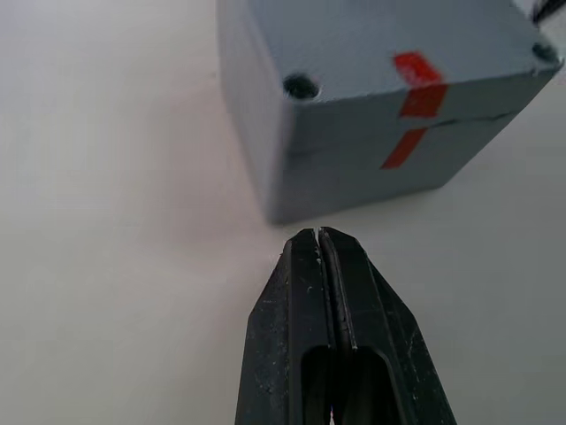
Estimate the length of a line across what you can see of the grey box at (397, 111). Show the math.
Real size ≈ 9.2 cm
Edge pixels: (230, 111), (519, 111)
Size in the image = 519 - 230 = 289 px
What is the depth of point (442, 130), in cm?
10.2
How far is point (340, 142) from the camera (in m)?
0.092
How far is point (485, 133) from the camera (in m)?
0.109
